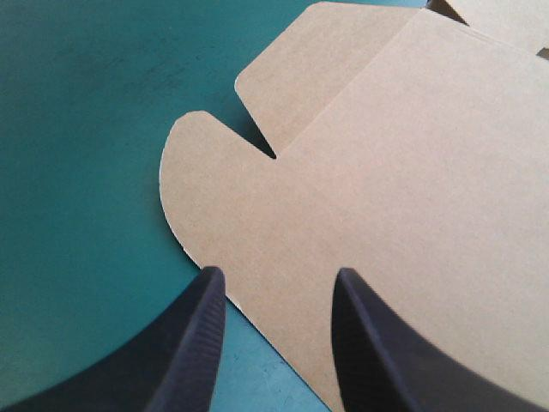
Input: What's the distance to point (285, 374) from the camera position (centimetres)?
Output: Close to 26.6 centimetres.
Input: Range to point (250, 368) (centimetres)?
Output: Close to 26.8 centimetres.
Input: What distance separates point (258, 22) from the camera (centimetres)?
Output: Somewhere near 51.0 centimetres.
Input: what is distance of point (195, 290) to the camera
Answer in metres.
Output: It's 0.102 metres away.
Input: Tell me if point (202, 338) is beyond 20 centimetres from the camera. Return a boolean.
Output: false
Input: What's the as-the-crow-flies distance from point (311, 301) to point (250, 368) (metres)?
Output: They're about 0.058 metres apart.
